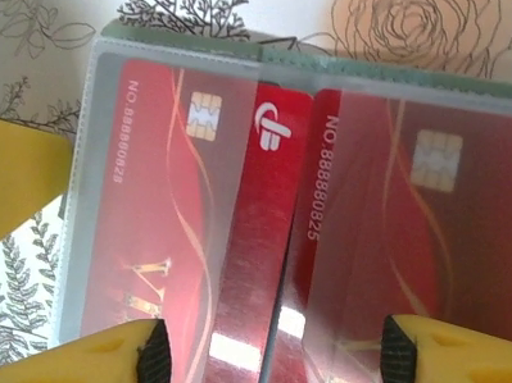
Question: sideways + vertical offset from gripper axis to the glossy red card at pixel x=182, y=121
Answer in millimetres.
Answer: You'd move 22 mm to the left and 26 mm up.

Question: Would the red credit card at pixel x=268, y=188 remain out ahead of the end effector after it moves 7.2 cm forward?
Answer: No.

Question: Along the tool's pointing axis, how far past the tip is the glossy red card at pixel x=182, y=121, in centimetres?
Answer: 4.5 cm ahead.

